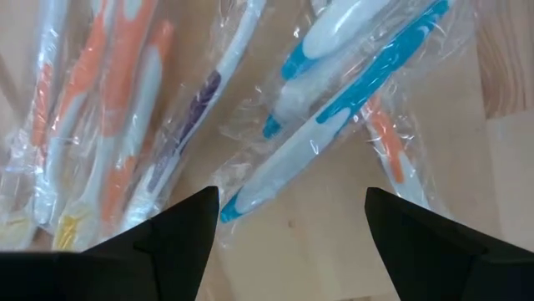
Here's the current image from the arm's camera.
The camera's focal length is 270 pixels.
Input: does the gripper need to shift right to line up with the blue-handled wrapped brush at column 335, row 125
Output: Yes
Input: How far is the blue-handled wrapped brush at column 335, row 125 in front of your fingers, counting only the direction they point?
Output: 0.6 centimetres
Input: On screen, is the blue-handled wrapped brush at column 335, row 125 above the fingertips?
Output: Yes
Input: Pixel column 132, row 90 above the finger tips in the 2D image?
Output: Yes
